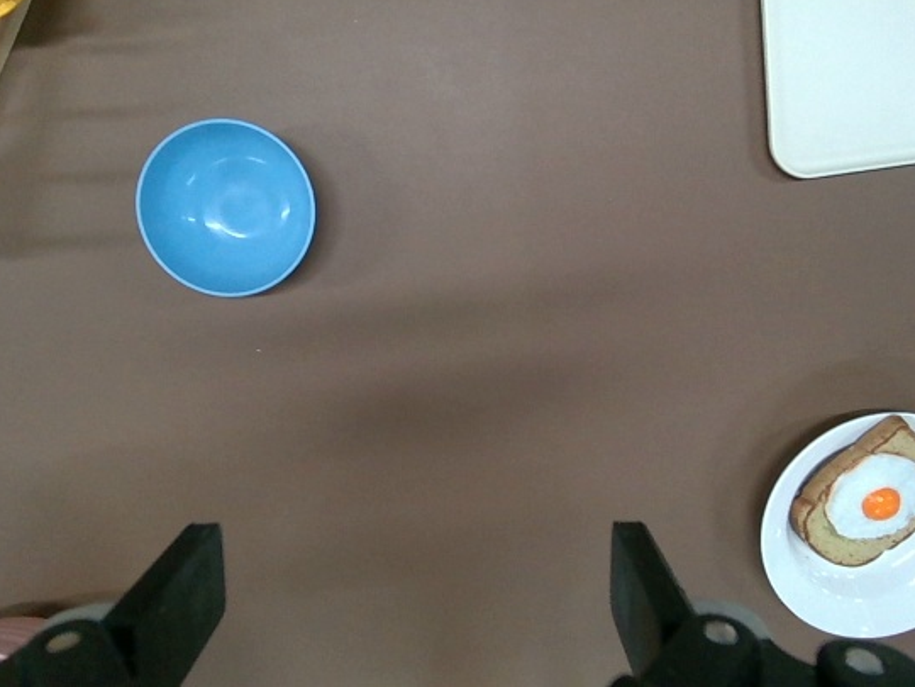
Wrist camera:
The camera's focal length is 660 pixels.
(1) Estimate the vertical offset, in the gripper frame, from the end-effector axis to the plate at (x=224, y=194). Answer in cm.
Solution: 10.5 centimeters up
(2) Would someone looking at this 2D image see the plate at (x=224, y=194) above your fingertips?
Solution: yes
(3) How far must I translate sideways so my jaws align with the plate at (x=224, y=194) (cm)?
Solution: 18.4 centimeters to the left
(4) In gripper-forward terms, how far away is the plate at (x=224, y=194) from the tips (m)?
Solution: ~0.381 meters
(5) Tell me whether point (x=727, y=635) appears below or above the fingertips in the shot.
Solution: below
